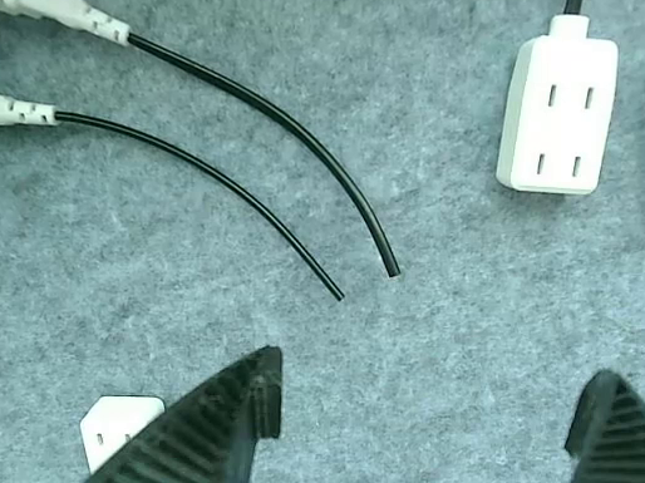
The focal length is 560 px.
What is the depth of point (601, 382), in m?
0.111
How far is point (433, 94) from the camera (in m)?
0.205
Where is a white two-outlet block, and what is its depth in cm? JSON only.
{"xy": [562, 92], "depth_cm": 18.3}
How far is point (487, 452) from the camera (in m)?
0.242
